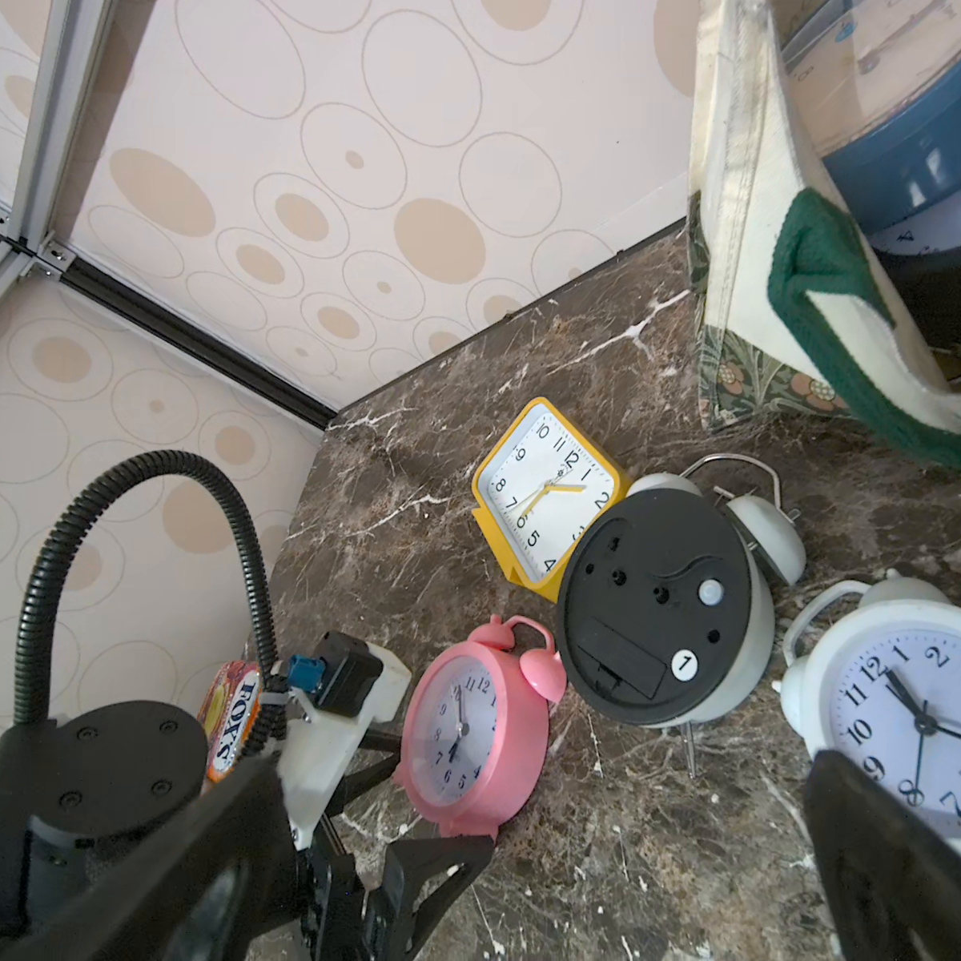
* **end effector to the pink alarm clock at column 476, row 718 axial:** 19cm
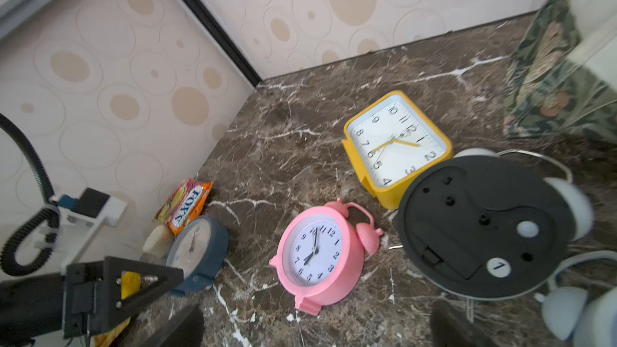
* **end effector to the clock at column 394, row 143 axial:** 24cm
